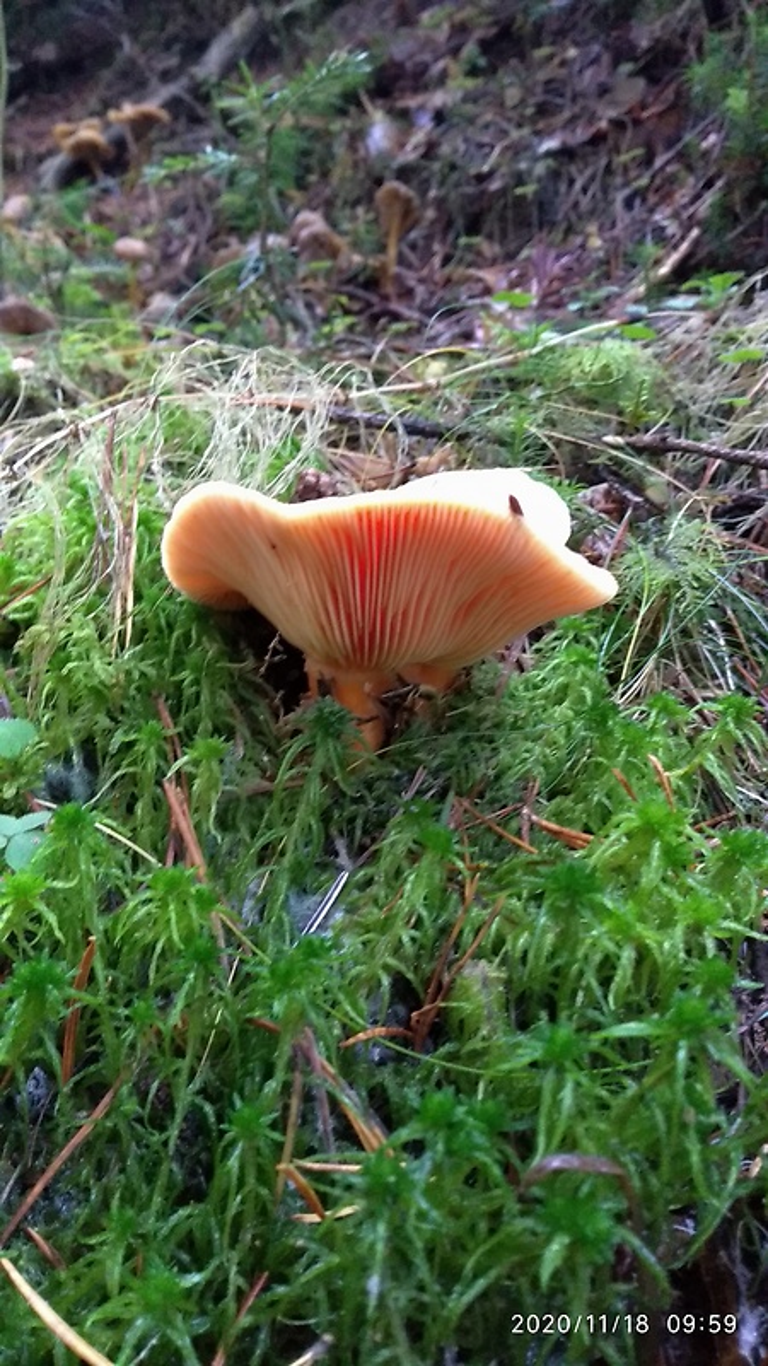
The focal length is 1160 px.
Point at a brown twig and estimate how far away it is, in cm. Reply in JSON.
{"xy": [75, 1013], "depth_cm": 20.3}
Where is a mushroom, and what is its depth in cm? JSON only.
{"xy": [388, 576], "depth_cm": 21.7}
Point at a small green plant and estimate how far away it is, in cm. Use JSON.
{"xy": [282, 137], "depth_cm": 47.8}
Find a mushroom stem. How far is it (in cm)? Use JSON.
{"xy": [354, 697], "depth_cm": 24.8}
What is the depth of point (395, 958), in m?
0.211
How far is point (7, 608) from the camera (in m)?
0.269
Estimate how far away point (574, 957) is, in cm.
20.0
